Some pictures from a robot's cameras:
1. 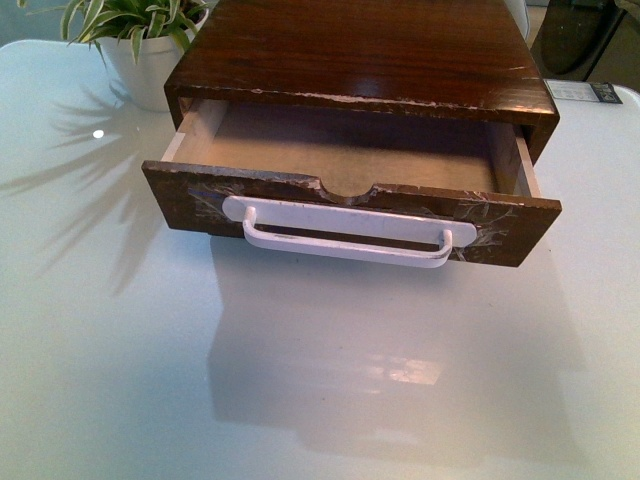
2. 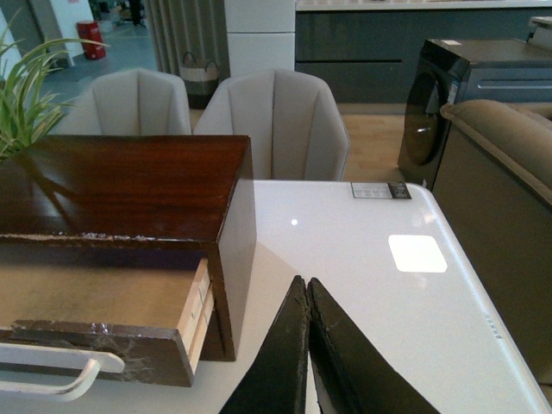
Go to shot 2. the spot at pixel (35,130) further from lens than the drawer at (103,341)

Yep.

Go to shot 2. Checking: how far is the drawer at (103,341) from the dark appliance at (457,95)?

173.9 centimetres.

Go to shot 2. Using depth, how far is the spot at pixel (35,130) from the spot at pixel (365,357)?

85.0 centimetres.

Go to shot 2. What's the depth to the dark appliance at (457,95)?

156.7 centimetres.

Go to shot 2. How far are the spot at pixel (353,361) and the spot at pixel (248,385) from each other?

2.1 centimetres.

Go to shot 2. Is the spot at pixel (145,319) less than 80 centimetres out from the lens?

Yep.

